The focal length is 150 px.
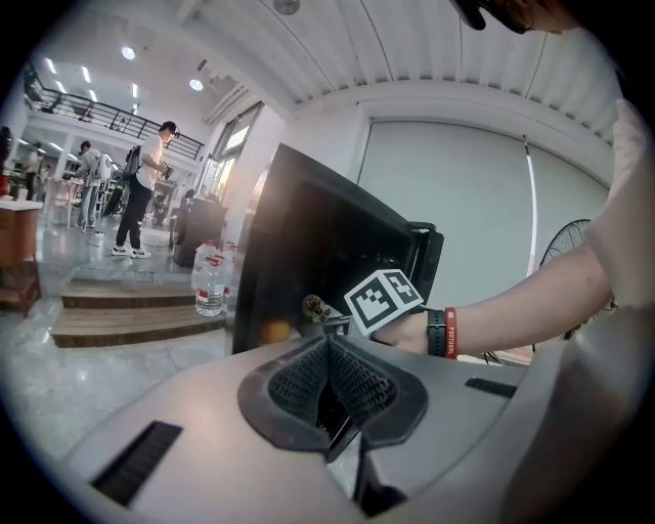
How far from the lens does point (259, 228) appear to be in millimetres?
184

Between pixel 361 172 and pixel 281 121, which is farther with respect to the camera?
pixel 281 121

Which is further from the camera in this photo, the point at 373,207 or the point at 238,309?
the point at 373,207

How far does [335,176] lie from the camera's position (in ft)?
0.73

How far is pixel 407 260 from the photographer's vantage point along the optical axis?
14.83 inches

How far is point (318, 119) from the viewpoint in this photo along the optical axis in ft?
5.62

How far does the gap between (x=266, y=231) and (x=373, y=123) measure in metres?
2.37

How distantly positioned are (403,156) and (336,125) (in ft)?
2.99

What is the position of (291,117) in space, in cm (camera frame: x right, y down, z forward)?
(-56.9, -226.0, 190.8)

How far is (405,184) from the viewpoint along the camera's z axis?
140.9cm

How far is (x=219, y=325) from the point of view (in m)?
1.16

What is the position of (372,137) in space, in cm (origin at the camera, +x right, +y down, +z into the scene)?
(56.1, -153.0, 160.7)

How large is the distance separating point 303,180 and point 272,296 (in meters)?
0.43

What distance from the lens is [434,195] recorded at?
1276 mm

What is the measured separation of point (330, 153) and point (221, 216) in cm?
165.7

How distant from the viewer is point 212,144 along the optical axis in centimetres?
451.4

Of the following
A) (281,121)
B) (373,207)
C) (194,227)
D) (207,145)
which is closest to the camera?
(373,207)
